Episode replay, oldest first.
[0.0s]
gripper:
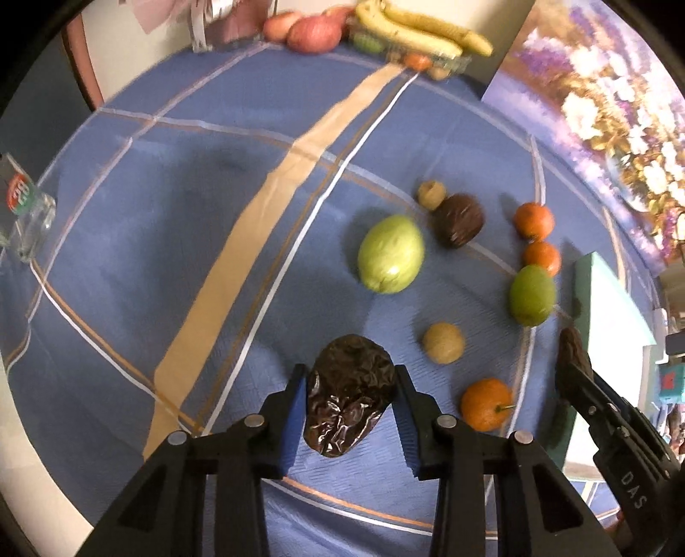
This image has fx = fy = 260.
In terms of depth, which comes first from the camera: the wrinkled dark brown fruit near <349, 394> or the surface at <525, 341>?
the wrinkled dark brown fruit near <349, 394>

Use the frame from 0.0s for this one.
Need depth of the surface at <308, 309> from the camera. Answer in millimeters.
~165 millimetres

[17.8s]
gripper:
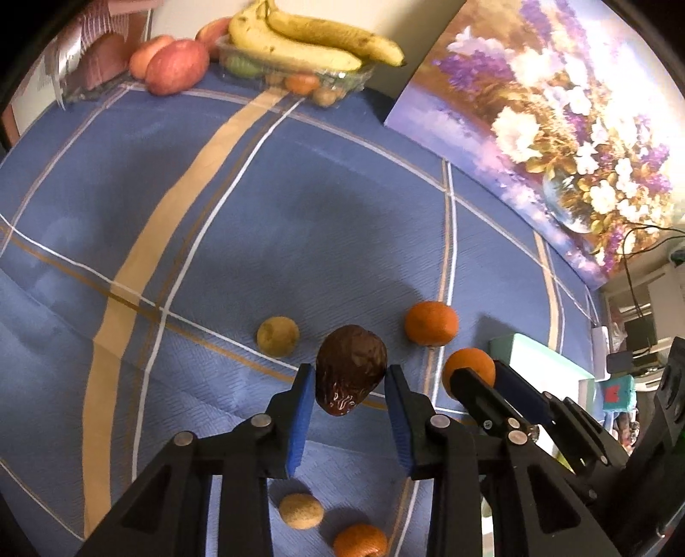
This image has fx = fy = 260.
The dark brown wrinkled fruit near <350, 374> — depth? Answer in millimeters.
~115 millimetres

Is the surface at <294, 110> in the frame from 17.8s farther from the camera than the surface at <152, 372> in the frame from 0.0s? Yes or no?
yes

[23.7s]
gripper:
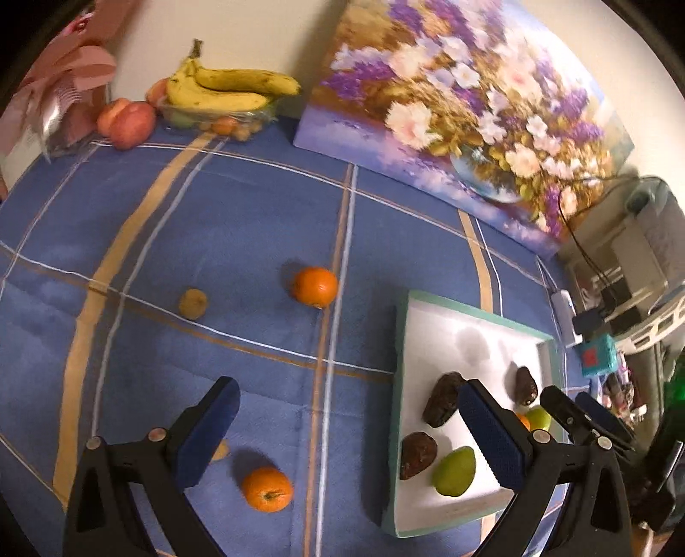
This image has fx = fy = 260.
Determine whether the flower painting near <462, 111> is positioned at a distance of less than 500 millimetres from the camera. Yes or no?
yes

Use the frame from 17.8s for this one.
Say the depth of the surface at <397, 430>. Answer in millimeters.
~87 millimetres

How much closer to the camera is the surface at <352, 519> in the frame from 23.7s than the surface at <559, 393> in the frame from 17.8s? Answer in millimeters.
97 millimetres

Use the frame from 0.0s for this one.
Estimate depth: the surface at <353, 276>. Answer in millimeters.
~175 millimetres

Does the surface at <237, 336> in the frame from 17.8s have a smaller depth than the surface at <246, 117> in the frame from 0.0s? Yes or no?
yes

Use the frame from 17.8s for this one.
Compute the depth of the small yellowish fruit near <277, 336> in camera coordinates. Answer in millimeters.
~143 millimetres

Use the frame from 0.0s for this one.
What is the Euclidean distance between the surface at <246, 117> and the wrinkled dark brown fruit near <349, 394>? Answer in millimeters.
~258 millimetres

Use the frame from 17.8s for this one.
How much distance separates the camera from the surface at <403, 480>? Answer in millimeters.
~160 millimetres

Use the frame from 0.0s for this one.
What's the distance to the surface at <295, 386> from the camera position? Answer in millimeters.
~94 millimetres

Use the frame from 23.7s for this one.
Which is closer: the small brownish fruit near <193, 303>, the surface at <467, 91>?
the small brownish fruit near <193, 303>

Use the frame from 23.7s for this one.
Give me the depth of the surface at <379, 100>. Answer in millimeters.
~280 millimetres

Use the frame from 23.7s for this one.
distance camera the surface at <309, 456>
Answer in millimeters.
~182 millimetres

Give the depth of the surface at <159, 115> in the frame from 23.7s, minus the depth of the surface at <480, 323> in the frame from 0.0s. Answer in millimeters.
71 millimetres

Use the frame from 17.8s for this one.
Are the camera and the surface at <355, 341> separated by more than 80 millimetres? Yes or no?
yes

